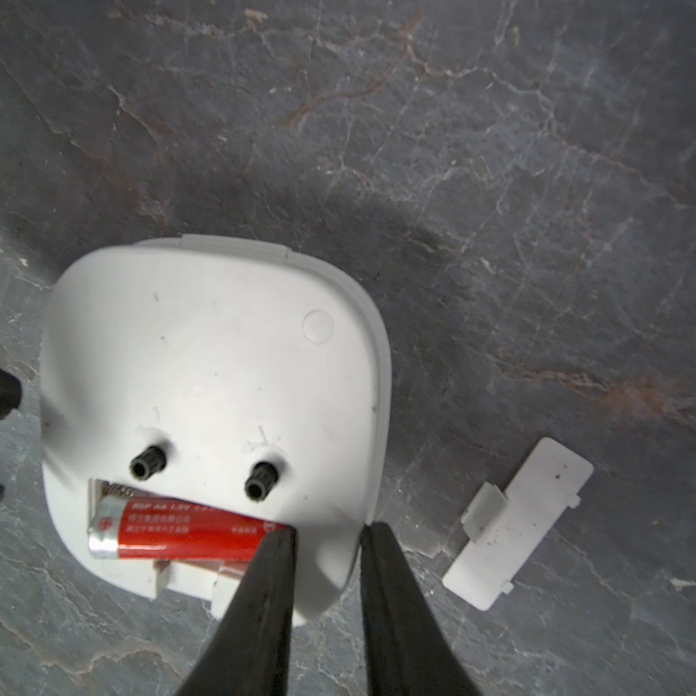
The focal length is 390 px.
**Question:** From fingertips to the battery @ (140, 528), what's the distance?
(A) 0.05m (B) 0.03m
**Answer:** (A) 0.05m

